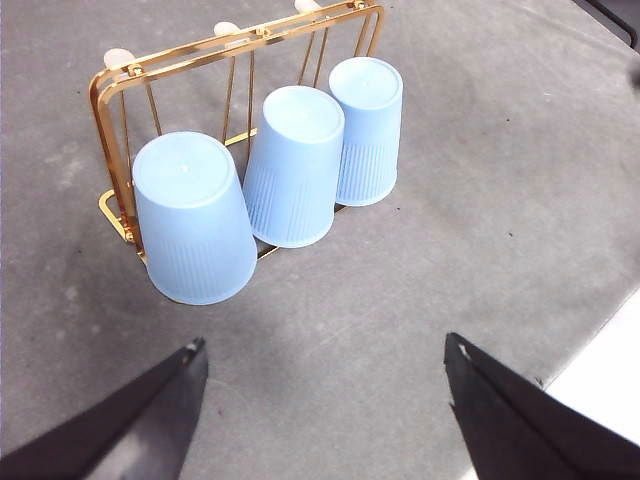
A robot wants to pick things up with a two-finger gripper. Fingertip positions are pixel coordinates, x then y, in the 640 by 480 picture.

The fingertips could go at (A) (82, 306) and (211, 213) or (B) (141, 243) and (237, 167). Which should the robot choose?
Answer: B

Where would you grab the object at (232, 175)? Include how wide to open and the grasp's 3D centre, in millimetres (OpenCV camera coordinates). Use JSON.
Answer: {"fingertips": [[116, 211], [260, 211]], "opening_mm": 85, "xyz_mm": [-85, -18, 285]}

